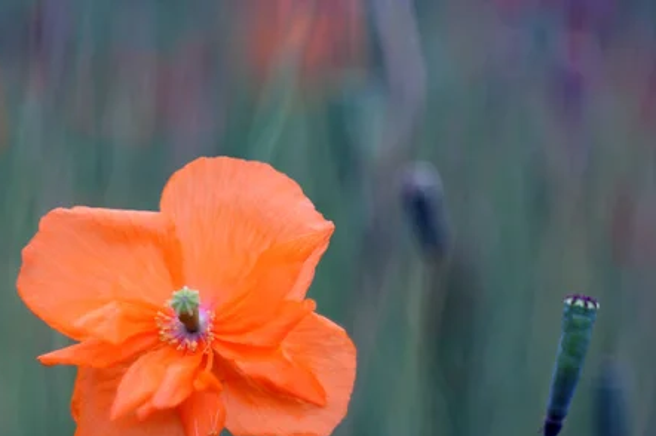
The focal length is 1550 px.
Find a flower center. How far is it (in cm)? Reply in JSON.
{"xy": [186, 322], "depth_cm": 25.3}
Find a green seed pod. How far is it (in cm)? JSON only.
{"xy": [570, 353], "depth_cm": 22.5}
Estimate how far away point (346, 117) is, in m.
0.344
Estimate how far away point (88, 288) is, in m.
0.257
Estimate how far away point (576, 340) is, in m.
0.224
